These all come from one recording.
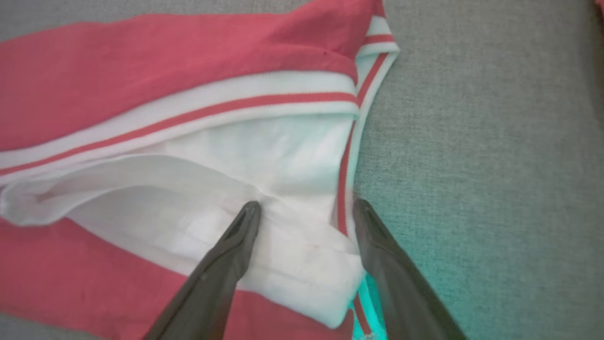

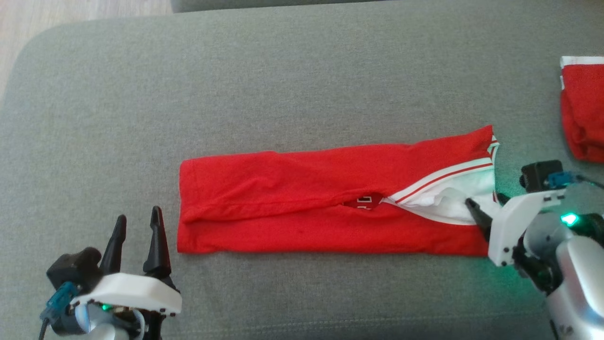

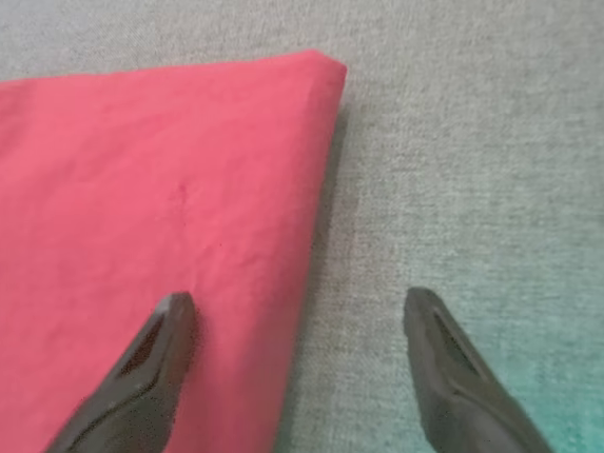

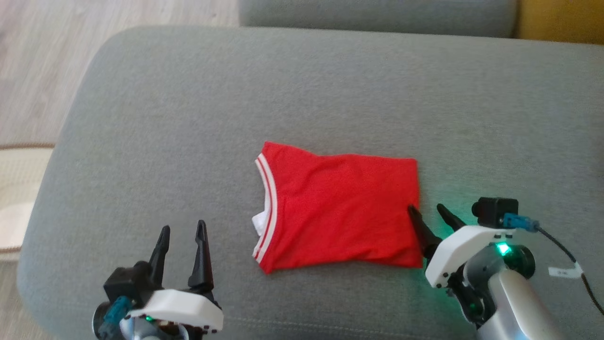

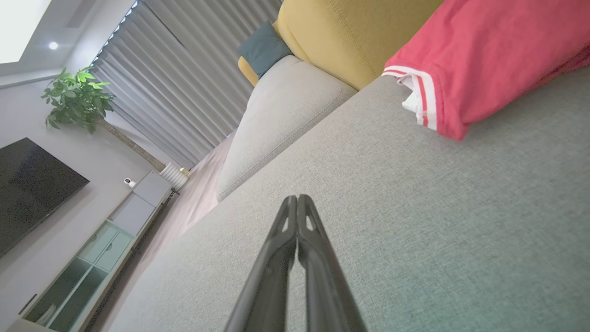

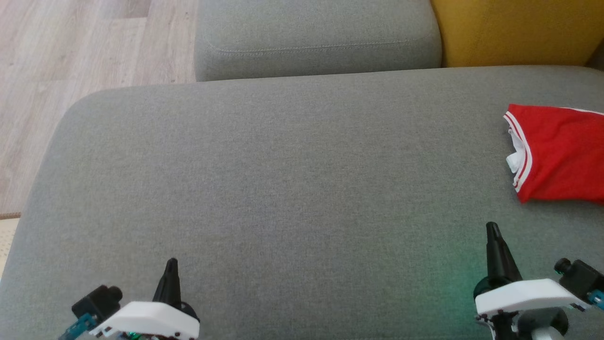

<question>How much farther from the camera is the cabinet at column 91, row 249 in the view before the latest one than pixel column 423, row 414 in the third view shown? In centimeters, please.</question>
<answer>184.4 cm</answer>
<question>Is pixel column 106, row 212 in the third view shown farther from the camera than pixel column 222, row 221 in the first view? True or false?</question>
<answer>true</answer>
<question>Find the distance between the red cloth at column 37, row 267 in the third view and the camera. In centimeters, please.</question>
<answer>12.1 cm</answer>
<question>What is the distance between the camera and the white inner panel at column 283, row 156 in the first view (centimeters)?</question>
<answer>9.8 cm</answer>
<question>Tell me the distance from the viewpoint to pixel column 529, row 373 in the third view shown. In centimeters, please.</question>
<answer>10.0 cm</answer>
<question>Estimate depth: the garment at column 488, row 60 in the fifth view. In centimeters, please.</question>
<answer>17.2 cm</answer>
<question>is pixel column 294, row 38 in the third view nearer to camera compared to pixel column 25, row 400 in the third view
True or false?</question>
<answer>false</answer>
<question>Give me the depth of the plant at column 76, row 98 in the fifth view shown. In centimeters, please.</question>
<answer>264.5 cm</answer>
